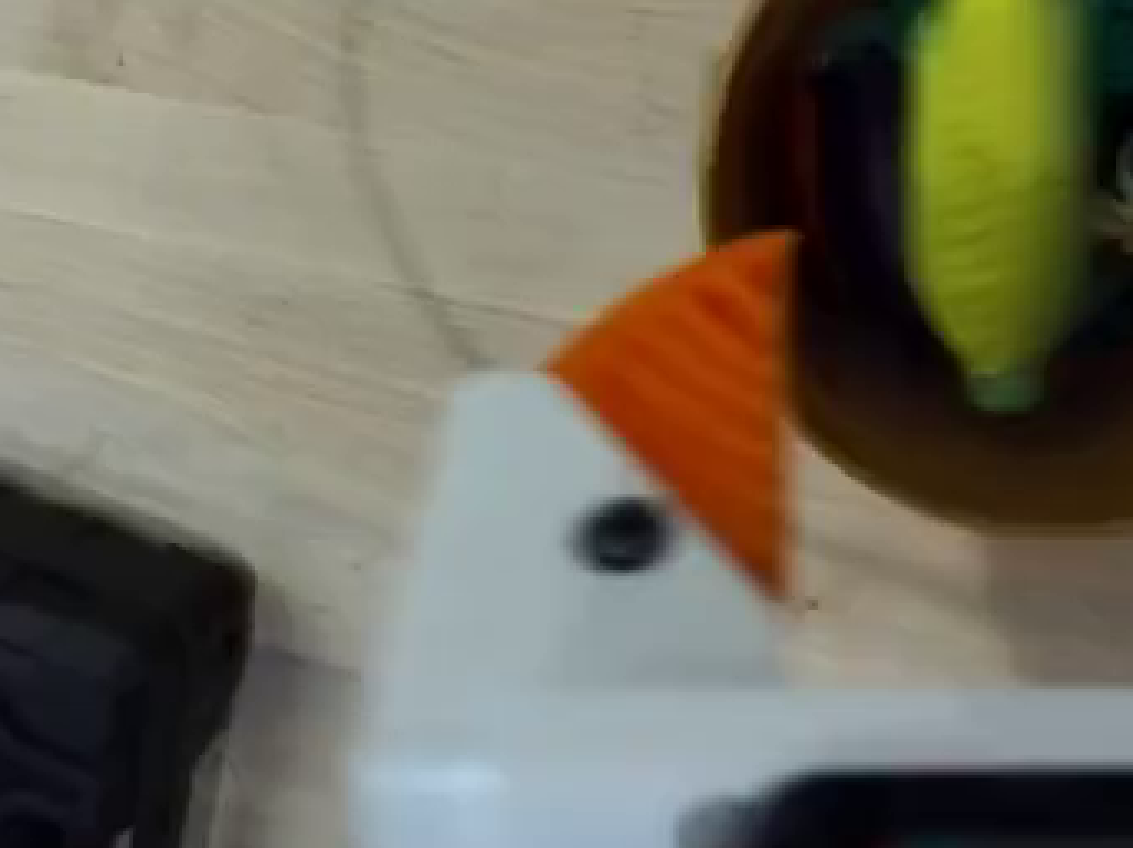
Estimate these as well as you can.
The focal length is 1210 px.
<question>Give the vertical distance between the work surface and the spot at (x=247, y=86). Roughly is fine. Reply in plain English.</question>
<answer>Relative to the work surface, the height of the spot at (x=247, y=86) is 0 centimetres.</answer>
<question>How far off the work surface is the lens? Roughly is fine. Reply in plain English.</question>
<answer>The lens's height over the work surface is 33 centimetres.</answer>
